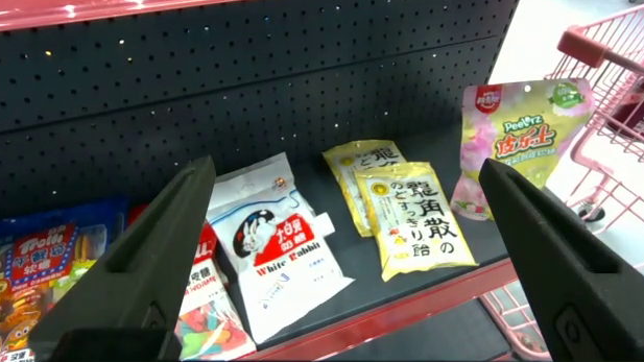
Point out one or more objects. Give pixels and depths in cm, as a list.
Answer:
- white packet (272, 250): 43.9 cm
- green-and-pink pouch (518, 137): 44.4 cm

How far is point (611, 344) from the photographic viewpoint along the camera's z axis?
0.068m

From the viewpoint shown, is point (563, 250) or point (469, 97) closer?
point (563, 250)

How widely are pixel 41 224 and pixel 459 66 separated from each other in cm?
69.3

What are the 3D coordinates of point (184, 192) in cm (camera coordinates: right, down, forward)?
(-4.3, 0.4, 10.6)

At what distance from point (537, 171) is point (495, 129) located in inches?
4.11

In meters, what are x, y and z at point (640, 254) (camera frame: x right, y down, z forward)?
(1.075, 0.246, 1.137)

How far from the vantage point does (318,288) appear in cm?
42.8

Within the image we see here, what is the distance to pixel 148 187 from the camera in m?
0.536

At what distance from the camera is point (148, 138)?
1.598 ft

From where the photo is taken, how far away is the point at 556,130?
1.450ft

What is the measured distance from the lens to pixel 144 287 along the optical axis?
0.247ft

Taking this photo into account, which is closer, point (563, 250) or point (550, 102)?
point (563, 250)

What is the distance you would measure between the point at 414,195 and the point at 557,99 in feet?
0.730

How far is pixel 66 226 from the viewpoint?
47.0cm

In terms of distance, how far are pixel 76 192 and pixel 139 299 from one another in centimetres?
53.2

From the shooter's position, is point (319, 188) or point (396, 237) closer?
point (396, 237)

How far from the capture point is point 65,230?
0.467 m
